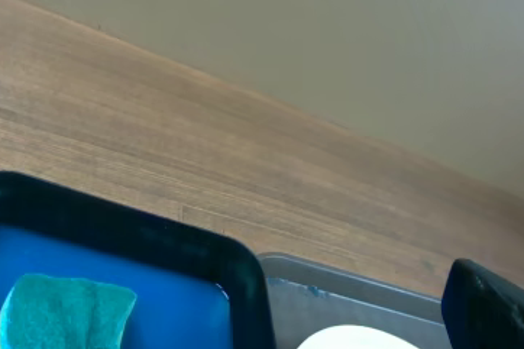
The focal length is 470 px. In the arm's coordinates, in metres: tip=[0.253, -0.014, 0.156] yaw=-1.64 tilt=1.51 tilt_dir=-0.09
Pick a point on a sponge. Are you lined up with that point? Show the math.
Sponge: at (60, 323)
Going straight down, the gripper lands: below the image
Error right in the image ≈ -0.016 m
Error up in the image ≈ 0.081 m
Image right, in the arm's axes = (cos(yaw), sin(yaw)) = (cos(-1.64), sin(-1.64)) = (-0.069, -0.998)
Image up, in the arm's axes = (-sin(yaw), cos(yaw)) = (0.998, -0.069)
Move = error right × image right + error up × image up = -0.016 × (-0.069, -0.998) + 0.081 × (0.998, -0.069) = (0.082, 0.010) m
Target = tip + move = (0.253, -0.014) + (0.082, 0.010) = (0.335, -0.004) m
Length of the move = √(0.082² + 0.010²) = 0.083 m
Lined up (within 0.02 m)? 0.083 ≥ 0.02, so no
